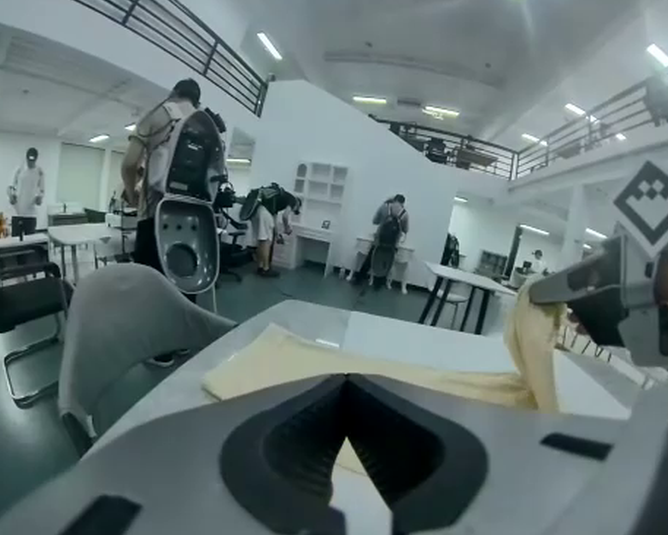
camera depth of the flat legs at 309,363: 1.2 feet
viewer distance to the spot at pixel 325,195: 13.0 feet
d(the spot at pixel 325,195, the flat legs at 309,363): 12.8 feet
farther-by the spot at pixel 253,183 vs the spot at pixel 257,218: 4.6 feet
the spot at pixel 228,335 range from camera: 1.4 feet
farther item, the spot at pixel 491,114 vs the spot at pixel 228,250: the spot at pixel 491,114
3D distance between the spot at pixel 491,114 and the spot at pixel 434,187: 18.2 feet
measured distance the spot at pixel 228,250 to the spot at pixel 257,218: 2.0 feet
